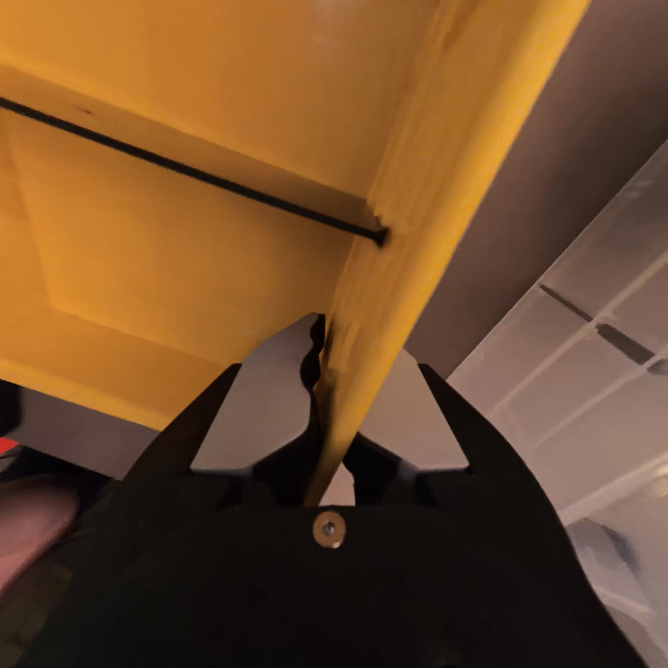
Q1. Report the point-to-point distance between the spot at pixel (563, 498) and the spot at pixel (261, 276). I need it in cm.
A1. 17 centimetres

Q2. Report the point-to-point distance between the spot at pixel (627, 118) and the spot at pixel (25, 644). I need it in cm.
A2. 55 centimetres

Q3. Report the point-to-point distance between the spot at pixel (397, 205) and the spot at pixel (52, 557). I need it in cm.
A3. 53 centimetres

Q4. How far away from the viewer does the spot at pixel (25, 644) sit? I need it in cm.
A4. 25 centimetres

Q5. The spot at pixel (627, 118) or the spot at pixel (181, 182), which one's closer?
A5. the spot at pixel (627, 118)

